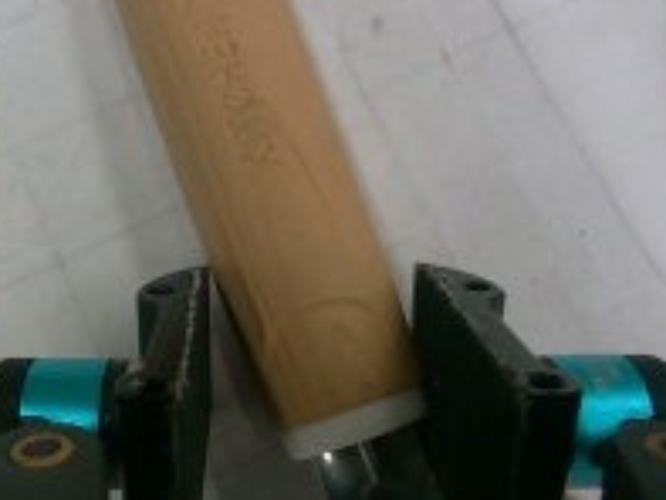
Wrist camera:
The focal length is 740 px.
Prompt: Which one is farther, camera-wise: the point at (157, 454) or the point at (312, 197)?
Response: the point at (312, 197)

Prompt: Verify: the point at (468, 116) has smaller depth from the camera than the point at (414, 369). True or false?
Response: false

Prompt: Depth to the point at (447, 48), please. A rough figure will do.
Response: 12 centimetres

